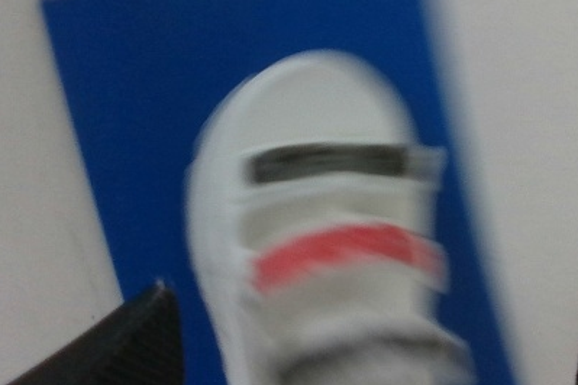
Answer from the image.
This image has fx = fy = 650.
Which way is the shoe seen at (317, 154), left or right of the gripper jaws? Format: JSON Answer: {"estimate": "left"}
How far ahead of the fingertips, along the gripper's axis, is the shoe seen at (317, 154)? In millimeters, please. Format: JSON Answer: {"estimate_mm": 54}
